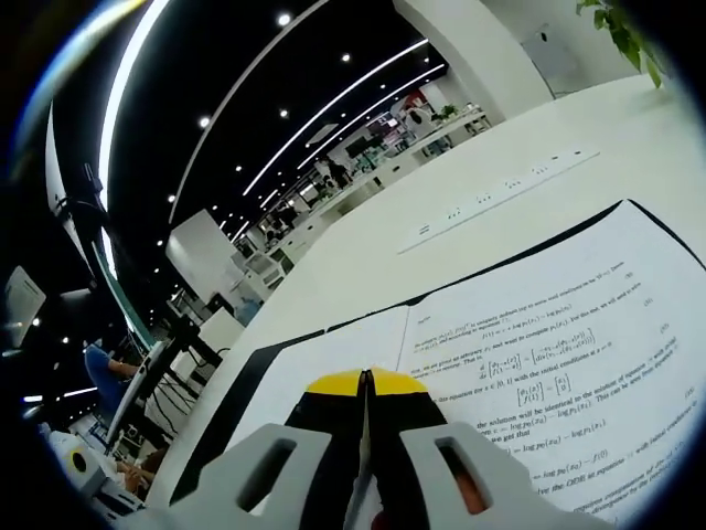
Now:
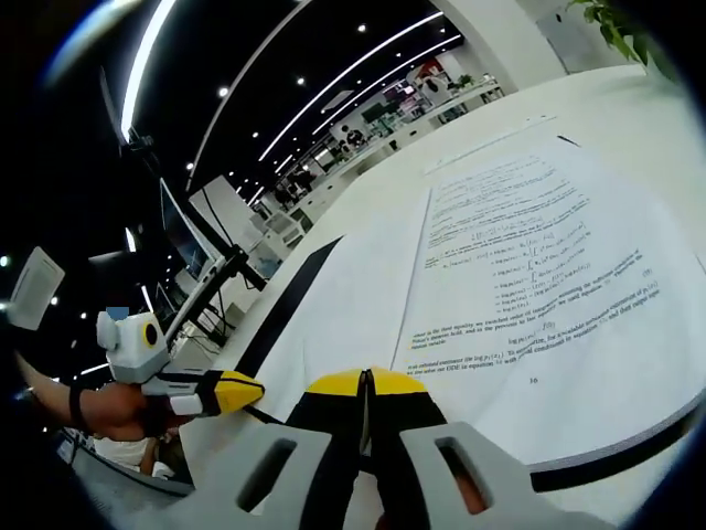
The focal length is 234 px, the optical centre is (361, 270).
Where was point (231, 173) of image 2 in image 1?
[214, 207]
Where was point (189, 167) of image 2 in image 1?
[171, 199]
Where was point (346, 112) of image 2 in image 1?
[331, 146]
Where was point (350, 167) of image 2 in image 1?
[332, 205]
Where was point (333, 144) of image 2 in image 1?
[318, 179]
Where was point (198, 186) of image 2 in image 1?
[180, 219]
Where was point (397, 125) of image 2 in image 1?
[380, 160]
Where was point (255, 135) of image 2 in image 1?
[238, 168]
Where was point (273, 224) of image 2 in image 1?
[253, 265]
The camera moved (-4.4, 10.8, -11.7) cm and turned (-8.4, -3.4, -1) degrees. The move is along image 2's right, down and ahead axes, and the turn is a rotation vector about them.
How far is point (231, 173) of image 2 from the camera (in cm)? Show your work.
In image 1: (214, 207)
Lens distortion: too large to triangulate
Estimated depth ≈ 454.2 cm
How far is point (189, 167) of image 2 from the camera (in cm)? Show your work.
In image 1: (171, 199)
Lens distortion: too large to triangulate
Estimated depth ≈ 291.2 cm
